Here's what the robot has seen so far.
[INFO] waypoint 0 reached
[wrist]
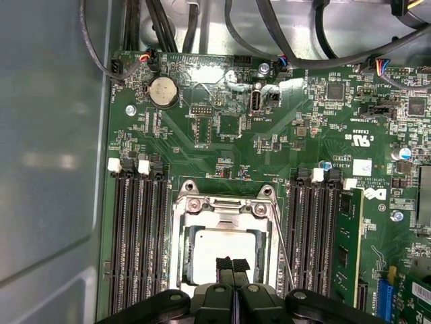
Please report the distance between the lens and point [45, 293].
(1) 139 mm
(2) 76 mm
1
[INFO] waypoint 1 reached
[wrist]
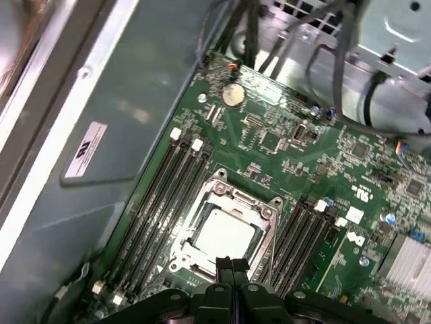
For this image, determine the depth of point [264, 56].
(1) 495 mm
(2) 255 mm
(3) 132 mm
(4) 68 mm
2
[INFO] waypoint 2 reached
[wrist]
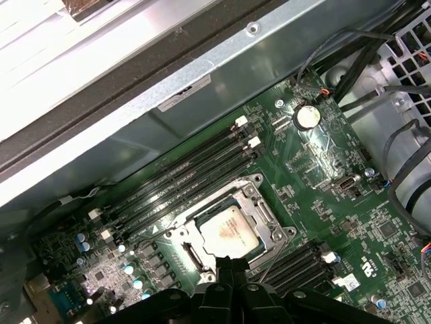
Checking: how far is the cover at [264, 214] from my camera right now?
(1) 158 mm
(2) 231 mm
2
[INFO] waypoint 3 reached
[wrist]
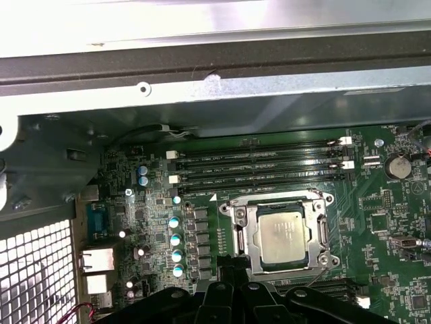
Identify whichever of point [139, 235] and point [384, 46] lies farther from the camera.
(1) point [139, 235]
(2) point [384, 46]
1
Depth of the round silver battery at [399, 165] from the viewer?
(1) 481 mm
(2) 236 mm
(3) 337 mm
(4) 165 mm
2
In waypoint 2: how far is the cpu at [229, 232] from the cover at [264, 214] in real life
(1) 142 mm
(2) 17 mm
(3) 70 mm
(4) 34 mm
4
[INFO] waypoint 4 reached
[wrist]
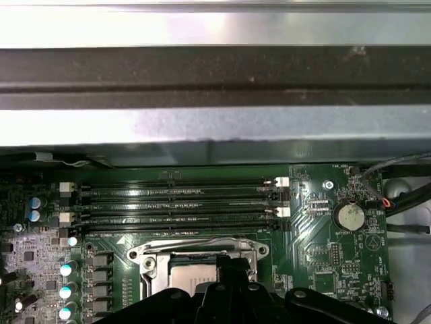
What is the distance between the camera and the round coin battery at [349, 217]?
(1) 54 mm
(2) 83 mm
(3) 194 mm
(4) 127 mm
3
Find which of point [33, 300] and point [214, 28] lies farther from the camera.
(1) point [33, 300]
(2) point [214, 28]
2
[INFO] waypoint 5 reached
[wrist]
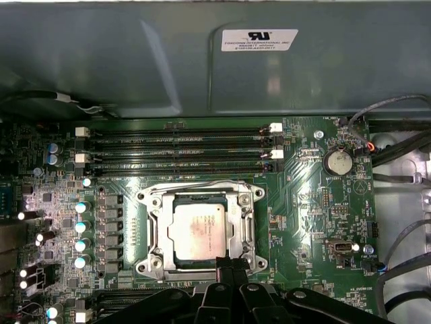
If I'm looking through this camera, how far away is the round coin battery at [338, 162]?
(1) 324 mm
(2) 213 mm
2
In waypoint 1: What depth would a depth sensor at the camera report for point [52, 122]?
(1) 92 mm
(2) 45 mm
1
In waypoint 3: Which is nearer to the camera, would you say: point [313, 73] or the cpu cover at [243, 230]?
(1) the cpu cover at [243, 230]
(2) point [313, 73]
2
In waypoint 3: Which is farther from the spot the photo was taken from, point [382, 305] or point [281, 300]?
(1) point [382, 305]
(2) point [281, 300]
1
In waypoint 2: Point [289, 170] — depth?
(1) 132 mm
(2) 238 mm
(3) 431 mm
2
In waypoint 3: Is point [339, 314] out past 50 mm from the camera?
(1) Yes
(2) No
1
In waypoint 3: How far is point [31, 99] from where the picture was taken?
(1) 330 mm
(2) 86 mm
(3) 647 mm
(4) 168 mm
2
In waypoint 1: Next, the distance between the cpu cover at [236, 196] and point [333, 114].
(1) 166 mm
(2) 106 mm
2
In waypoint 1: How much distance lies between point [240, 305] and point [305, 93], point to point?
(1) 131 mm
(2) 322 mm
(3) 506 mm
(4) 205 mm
4
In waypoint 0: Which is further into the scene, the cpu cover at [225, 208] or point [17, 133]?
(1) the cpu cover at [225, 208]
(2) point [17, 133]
1
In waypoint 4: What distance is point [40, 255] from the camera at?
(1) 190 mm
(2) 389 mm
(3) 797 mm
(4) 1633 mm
1
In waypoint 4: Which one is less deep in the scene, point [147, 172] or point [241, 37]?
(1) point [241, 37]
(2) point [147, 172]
2
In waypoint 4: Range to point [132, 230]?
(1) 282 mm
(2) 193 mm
2
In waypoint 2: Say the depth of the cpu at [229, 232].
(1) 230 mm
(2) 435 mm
1
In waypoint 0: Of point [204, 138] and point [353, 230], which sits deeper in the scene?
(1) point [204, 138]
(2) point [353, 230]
1
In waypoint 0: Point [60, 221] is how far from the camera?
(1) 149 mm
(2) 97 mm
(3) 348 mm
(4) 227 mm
1
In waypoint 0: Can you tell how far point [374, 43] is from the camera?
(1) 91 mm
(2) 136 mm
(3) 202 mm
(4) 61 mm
3
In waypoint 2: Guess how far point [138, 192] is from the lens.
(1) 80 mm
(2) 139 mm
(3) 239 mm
3
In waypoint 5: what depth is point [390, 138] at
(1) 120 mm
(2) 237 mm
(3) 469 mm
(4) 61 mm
2
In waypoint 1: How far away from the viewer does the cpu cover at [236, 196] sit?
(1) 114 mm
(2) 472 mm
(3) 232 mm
3
